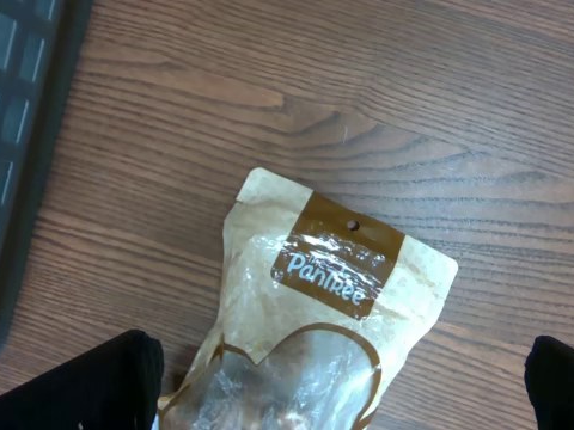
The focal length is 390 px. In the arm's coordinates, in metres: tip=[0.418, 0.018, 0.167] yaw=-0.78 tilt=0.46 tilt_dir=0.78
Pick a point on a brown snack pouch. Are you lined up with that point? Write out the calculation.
Brown snack pouch: at (336, 284)
Going straight down, the gripper lands at: (337, 270)
Offset right in the image ≈ 0.000 m
Offset up in the image ≈ -0.010 m
Image right, in the arm's axes = (cos(yaw), sin(yaw)) = (cos(-0.78), sin(-0.78)) = (0.711, -0.703)
Image up, in the arm's axes = (-sin(yaw), cos(yaw)) = (0.703, 0.711)
Move = offset right × image right + offset up × image up = 0.000 × (0.711, -0.703) + (-0.010) × (0.703, 0.711) = (-0.007, -0.007) m
Goal = tip + move = (0.418, 0.018) + (-0.007, -0.007) = (0.411, 0.011) m
Distance to move = √((-0.007)² + (-0.007)²) = 0.010 m
Lined up (within 0.02 m)? 0.010 < 0.02, so yes
